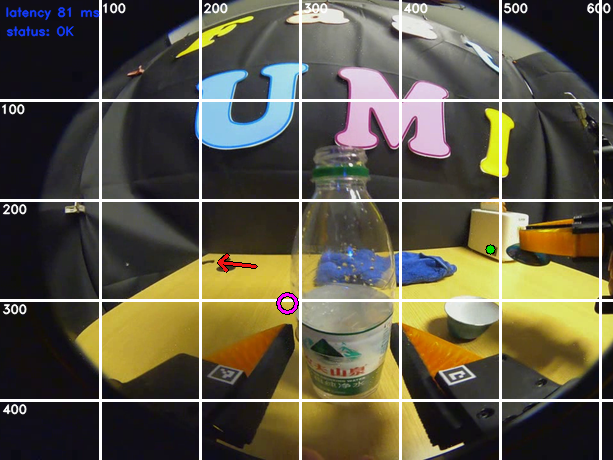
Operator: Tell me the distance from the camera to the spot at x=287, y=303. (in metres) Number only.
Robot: 0.338
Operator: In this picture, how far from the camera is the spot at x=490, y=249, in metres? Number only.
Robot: 0.451
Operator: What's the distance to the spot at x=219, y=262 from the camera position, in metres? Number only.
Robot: 0.551
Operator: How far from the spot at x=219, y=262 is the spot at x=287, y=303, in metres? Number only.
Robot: 0.307
